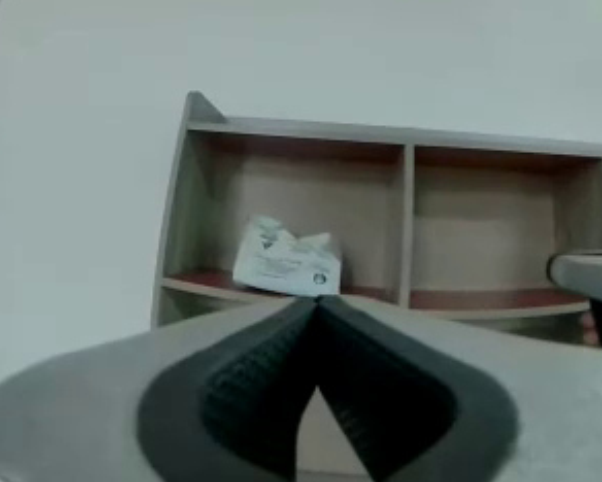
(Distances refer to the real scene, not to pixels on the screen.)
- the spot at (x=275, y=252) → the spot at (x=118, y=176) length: 391 mm
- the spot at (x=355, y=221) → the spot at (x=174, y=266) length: 284 mm
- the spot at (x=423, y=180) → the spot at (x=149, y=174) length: 502 mm
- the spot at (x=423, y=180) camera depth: 491 mm
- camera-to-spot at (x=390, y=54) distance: 499 mm
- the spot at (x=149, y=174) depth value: 559 mm
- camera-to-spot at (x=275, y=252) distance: 402 mm
